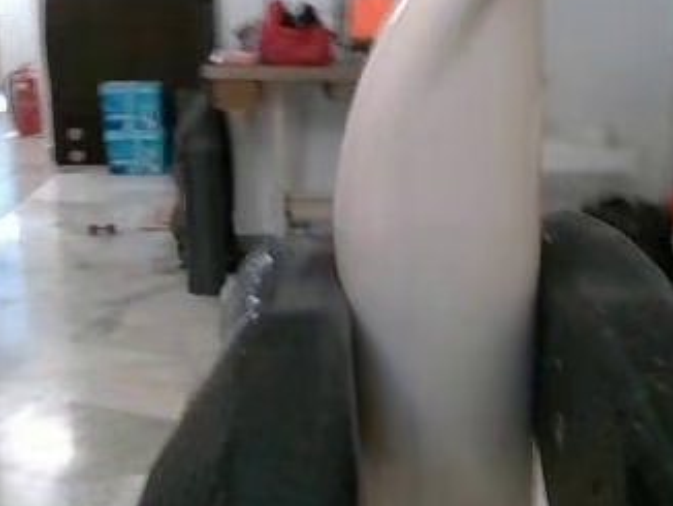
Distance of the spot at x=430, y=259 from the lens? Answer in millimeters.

79 mm

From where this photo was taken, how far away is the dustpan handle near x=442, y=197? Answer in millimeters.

78 mm

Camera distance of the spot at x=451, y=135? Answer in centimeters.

7.6 cm

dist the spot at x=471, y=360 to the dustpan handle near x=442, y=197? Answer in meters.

0.017 m

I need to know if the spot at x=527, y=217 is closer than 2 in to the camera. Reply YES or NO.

NO

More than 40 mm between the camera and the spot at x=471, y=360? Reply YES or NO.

YES

